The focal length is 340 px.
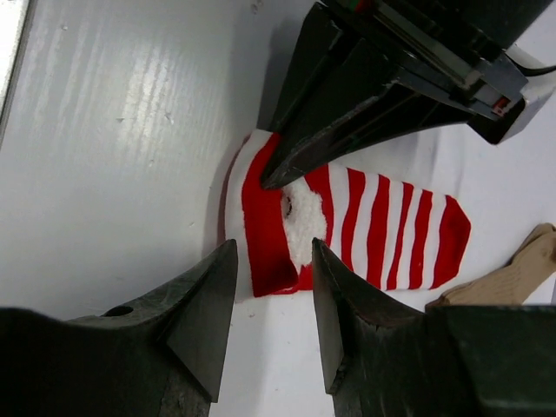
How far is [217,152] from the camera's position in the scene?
17.0 cm

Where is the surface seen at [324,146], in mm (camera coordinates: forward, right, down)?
(163, 19, -29)

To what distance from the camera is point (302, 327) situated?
8.55 inches

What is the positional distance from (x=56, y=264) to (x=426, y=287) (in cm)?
26.6

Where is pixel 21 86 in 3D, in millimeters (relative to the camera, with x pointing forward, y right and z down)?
(122, -95, -43)

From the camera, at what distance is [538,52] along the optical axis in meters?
0.40

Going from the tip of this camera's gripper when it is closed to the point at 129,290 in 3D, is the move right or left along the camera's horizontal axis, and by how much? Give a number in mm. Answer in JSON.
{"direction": "left", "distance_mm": 64}

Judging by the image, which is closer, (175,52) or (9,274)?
(9,274)

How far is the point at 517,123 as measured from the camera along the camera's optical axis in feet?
0.69

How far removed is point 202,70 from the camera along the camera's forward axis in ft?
0.53

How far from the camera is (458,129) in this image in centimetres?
30.6

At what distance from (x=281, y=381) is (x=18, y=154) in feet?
0.60

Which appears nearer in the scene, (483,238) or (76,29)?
(76,29)

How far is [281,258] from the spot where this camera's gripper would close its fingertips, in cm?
3.4

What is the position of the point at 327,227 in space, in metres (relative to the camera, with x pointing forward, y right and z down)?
(0.207, 0.025, 0.012)

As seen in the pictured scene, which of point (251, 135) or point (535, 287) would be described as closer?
point (251, 135)

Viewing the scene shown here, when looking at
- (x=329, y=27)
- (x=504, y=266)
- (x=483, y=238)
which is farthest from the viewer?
(x=504, y=266)

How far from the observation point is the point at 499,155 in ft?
1.19

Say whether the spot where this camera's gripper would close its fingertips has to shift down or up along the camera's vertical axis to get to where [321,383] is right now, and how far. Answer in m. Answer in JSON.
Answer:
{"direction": "down", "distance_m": 0.103}

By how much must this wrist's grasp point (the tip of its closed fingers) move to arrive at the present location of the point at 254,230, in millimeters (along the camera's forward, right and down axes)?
(26, -10, -6)

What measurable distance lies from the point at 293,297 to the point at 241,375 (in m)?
0.05

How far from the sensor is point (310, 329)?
22.1 cm

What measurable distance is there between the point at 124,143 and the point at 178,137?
2.4 centimetres

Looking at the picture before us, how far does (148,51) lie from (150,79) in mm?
12

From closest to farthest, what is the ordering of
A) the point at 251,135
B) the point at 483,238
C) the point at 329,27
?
the point at 329,27, the point at 251,135, the point at 483,238

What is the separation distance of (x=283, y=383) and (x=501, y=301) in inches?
11.69

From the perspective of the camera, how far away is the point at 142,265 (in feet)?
0.51
